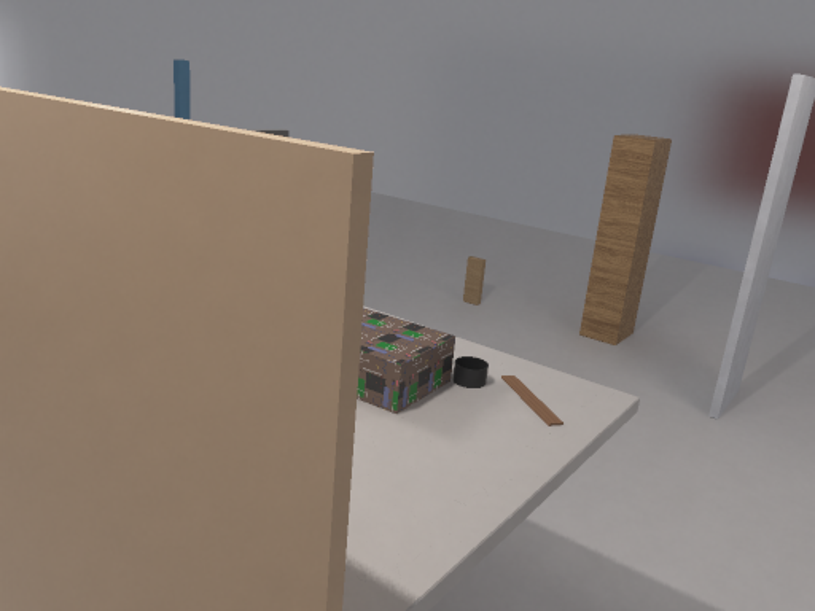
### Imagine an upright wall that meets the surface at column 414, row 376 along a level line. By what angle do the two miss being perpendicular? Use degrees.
90

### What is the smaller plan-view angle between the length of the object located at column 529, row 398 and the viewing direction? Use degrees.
19

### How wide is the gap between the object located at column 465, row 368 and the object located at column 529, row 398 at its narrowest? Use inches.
1.3

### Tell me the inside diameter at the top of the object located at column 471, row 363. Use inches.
2.2

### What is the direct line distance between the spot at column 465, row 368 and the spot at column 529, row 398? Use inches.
4.6

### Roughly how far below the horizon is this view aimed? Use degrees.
18

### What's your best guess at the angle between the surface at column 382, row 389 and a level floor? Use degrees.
90

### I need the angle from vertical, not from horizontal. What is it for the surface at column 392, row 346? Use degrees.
90

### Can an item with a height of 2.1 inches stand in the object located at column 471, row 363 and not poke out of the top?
no

